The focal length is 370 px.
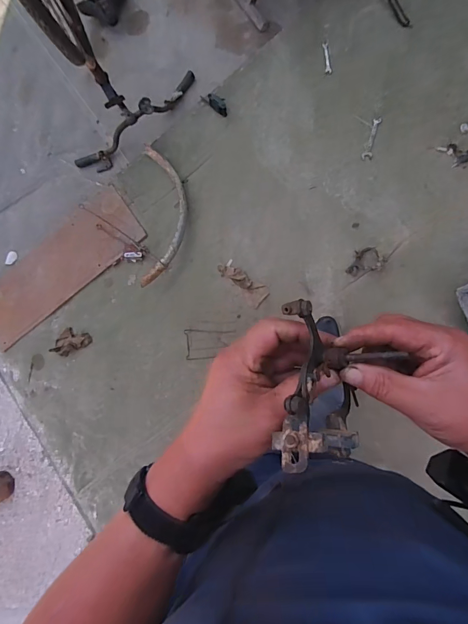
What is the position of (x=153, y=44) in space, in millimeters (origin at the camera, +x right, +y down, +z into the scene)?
(-295, -978, 1373)

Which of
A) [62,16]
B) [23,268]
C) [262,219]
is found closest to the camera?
[62,16]

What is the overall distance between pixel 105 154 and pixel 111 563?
1.406 metres

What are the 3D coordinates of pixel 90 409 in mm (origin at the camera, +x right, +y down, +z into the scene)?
(-531, 359, 1383)

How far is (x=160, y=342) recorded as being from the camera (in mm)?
1350

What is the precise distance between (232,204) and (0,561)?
1.614 meters

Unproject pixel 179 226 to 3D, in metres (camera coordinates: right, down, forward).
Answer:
(-0.189, -0.297, 1.297)

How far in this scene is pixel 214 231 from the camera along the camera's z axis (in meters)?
1.332

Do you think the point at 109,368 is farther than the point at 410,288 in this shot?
Yes

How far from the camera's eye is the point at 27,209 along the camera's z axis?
1444 mm

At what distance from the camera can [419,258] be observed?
1.173 meters

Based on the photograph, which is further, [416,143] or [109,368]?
[109,368]

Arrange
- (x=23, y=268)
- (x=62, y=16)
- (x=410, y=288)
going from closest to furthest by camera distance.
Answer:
1. (x=62, y=16)
2. (x=410, y=288)
3. (x=23, y=268)

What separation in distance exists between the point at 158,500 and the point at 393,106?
136.8 centimetres

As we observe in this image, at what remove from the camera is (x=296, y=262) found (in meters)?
1.261

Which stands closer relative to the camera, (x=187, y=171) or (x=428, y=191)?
(x=428, y=191)

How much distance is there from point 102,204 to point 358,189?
0.906 m

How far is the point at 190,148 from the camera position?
1.328 meters

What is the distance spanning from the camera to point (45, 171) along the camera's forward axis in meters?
1.449

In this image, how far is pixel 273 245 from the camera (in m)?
1.283

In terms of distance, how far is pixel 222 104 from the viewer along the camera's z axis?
4.317ft

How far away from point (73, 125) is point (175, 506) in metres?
1.538

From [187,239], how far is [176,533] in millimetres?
1147
